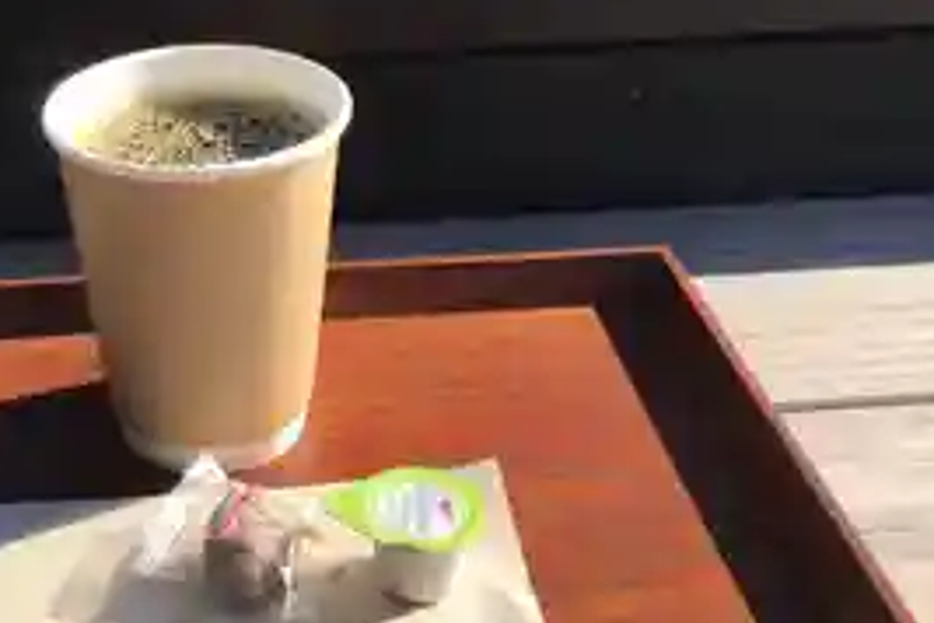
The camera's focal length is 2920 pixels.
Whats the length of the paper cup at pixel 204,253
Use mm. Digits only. 113
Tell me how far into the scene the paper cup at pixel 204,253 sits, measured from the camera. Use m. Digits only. 0.768
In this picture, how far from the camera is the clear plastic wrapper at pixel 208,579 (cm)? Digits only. 74.3
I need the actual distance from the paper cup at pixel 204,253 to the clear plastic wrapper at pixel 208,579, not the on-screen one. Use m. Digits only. 0.085
